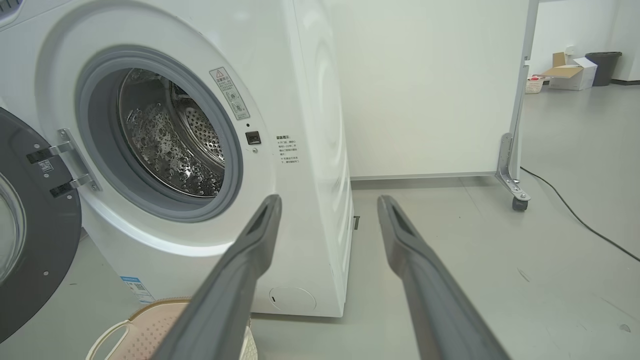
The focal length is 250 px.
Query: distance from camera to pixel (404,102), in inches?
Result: 34.7 in
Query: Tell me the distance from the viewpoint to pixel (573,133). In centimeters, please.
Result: 131.9 cm
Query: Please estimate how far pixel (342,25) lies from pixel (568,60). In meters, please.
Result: 3.155 m
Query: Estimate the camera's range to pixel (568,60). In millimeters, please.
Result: 2411 mm
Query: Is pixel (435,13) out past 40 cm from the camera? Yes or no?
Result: yes
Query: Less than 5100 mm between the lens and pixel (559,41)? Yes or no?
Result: yes
